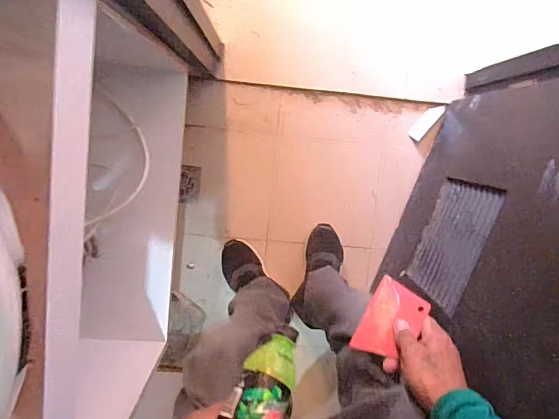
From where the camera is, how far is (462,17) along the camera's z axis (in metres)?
1.00

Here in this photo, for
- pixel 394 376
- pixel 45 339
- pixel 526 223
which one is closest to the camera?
pixel 45 339

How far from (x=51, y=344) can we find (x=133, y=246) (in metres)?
0.50

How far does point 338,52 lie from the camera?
1.05 metres

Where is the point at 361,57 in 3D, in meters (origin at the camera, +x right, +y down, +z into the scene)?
(0.223, -0.414, 1.059)

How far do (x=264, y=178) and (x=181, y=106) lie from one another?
33.5cm

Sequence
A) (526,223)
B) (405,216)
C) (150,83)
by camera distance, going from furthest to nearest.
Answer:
(405,216) → (150,83) → (526,223)

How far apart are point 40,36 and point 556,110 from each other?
0.86 meters

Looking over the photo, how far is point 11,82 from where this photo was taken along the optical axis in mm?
374

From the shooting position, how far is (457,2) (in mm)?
1000

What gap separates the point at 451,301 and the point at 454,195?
0.26m

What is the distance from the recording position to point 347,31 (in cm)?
103.6

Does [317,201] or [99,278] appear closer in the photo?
[99,278]

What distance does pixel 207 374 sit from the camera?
59.9 centimetres

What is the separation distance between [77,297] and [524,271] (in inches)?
23.98

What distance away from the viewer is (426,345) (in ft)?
1.60

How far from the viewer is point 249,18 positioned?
101.5cm

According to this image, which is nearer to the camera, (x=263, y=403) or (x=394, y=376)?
(x=263, y=403)

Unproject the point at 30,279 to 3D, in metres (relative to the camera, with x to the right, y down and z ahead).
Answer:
(-0.226, 0.063, 0.400)

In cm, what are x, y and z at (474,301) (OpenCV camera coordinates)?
(34.4, 16.2, 69.6)

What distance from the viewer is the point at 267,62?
1053mm

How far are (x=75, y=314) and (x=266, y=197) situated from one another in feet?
2.35

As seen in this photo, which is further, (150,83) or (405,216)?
(405,216)
